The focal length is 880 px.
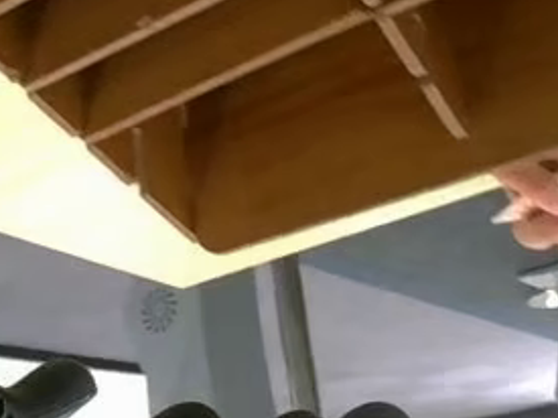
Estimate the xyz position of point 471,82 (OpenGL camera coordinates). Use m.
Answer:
(0.056, 0.037, -0.262)

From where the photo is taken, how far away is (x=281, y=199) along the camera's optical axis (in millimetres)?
286

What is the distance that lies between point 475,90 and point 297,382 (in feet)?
6.428

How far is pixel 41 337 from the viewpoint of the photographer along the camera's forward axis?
354.0cm

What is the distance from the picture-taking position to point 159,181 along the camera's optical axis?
29.3cm

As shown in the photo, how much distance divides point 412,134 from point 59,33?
0.109m

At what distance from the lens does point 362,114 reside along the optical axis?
0.279 meters

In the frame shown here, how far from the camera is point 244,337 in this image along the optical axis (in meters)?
1.745

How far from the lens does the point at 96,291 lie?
123.56 inches

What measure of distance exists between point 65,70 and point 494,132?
0.404ft

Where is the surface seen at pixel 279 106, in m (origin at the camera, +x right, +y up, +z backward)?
(-0.001, 0.035, -0.297)

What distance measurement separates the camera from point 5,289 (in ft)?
9.867

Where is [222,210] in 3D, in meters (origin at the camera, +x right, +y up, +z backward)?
(-0.020, 0.000, -0.296)

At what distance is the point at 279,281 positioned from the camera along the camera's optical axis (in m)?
2.272

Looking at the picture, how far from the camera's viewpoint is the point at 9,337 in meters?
3.483
